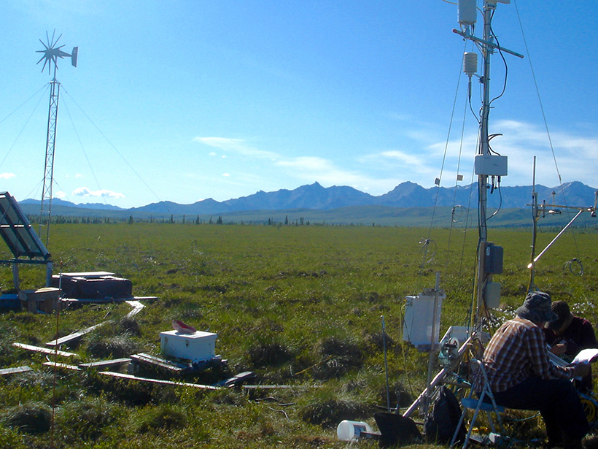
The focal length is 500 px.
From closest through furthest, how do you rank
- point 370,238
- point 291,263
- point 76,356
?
point 76,356
point 291,263
point 370,238

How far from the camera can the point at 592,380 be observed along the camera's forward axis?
693 centimetres

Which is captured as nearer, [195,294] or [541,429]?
[541,429]

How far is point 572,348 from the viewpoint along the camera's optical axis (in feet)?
21.0

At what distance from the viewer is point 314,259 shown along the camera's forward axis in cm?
2889

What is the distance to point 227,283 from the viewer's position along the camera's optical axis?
685 inches

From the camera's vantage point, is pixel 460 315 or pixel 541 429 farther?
pixel 460 315

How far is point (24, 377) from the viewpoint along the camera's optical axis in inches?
257

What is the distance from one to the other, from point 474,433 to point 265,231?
233ft

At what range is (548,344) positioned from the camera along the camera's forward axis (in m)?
6.66

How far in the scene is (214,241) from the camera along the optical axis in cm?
4706

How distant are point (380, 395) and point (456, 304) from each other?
7172mm

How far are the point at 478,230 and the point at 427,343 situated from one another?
1753 millimetres

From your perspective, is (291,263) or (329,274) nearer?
(329,274)

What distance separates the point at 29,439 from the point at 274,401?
3.08 m

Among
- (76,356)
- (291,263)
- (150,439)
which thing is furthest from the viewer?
(291,263)

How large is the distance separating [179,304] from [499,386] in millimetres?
9733

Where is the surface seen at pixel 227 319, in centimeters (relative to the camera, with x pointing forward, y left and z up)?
(1130, 161, -215)

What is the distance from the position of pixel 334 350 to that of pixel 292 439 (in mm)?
3535

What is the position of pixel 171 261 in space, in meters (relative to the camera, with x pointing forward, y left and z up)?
(24.97, 6.42, -1.87)

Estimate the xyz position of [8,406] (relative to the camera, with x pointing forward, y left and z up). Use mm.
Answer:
(5691, 3323, -2076)

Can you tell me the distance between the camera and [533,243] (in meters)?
8.07

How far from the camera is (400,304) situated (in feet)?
41.0
